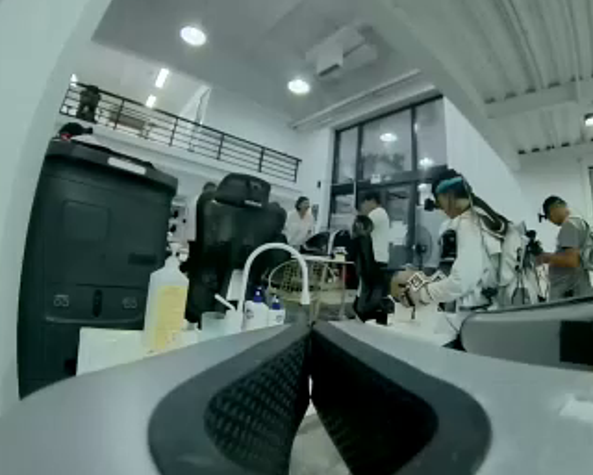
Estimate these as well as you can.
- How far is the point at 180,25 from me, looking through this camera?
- 13.8 feet
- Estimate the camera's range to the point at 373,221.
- 7.1 feet
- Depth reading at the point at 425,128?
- 17.4 feet
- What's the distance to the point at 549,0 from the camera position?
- 3.5 feet
